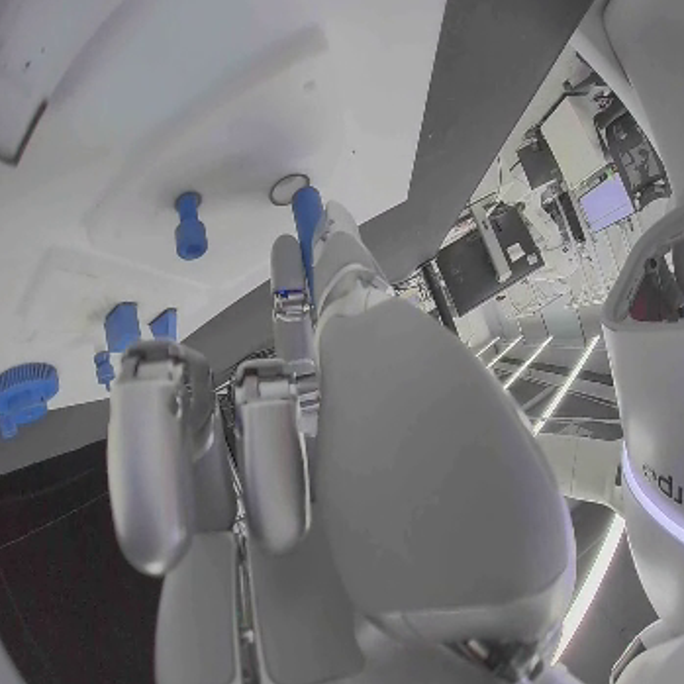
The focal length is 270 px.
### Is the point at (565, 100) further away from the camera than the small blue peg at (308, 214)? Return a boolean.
True

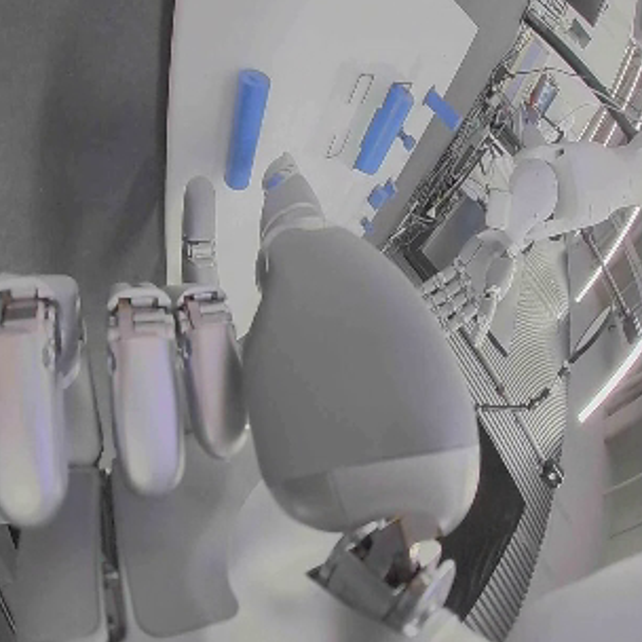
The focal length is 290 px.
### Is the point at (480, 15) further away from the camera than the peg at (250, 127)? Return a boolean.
True

